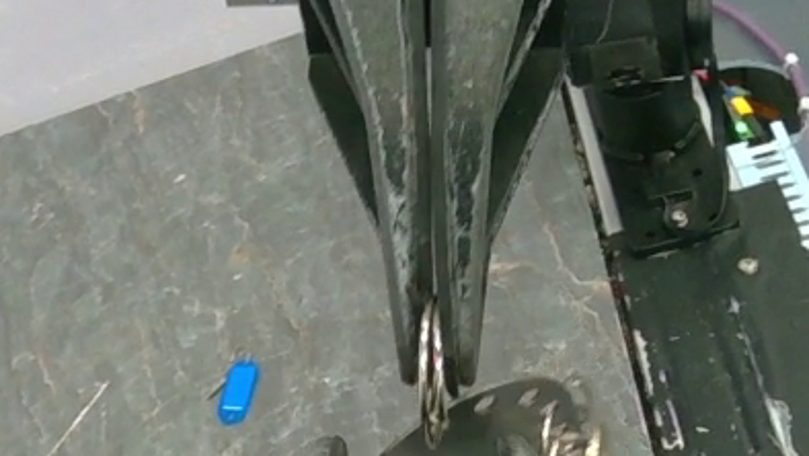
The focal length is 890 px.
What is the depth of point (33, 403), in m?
0.66
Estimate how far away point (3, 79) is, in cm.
87.8
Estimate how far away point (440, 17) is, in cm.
12.5
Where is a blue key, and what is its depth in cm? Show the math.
Location: (243, 374)
Edge pixels: (226, 424), (248, 360)
Apparent size = √((248 − 226)² + (424 − 360)²) = 68 px
Real size ≈ 4.7 cm
Depth = focal length × real size / apparent size = 890 × 4.7 / 68 = 61.5 cm
